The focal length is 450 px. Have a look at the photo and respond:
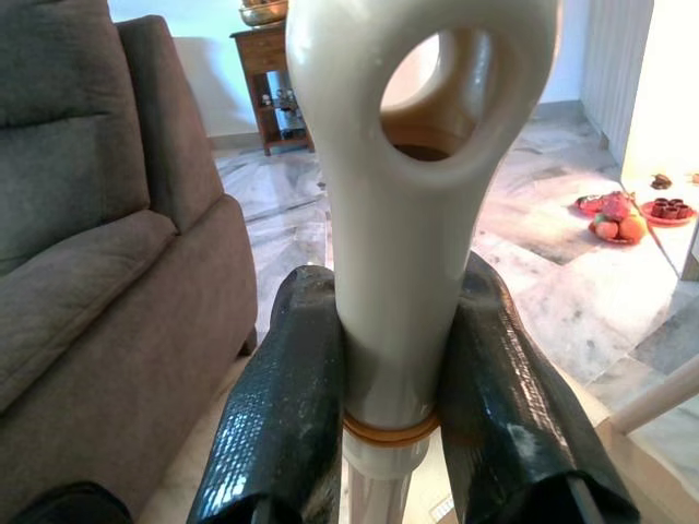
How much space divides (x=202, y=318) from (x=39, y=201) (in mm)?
356

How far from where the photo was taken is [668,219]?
4.651ft

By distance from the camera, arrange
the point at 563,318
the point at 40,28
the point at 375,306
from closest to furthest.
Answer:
the point at 375,306 < the point at 40,28 < the point at 563,318

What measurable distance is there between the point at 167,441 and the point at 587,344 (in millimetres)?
970

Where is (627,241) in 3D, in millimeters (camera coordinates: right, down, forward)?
(870, -60, 1413)

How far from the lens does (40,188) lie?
785 mm

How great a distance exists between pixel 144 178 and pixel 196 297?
9.72 inches

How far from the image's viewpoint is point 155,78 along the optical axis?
2.748ft

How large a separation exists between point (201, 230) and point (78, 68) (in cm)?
35.1

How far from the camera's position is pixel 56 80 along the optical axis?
0.759 metres

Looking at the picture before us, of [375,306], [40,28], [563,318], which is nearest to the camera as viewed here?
[375,306]

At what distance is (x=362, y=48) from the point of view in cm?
7.4

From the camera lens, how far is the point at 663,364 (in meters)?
1.009

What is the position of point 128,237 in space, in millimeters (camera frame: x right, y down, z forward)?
(-398, -41, 786)

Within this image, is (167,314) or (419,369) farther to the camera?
(167,314)

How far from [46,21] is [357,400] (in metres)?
0.942

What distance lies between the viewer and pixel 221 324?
3.242 feet

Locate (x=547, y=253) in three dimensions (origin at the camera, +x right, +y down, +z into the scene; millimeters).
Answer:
(628, -22, 1441)

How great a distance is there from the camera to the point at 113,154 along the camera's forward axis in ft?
2.597

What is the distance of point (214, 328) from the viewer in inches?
37.86

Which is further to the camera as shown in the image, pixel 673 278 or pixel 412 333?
pixel 673 278

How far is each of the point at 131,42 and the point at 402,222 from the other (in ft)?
3.121
